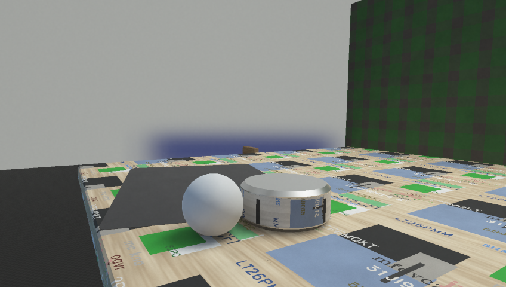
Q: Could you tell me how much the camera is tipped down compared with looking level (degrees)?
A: about 5 deg
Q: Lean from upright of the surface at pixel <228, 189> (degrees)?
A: about 40 deg
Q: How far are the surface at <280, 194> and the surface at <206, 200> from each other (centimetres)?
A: about 6 centimetres
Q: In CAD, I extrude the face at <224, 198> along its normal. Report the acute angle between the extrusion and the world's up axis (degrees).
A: about 64 deg
